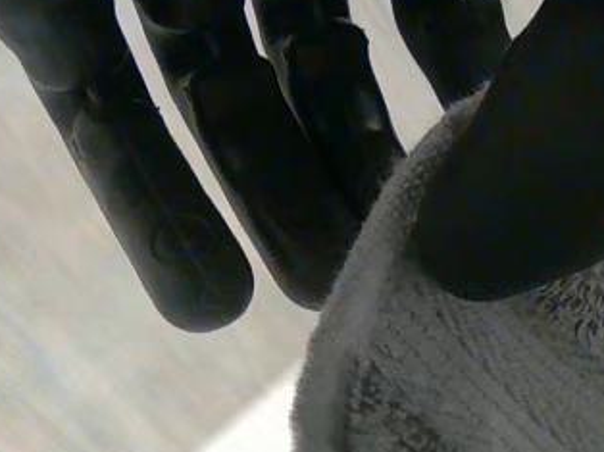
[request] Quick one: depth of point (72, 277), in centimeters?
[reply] 67.8
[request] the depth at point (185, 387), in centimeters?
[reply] 70.9
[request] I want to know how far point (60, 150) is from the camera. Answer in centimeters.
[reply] 66.3
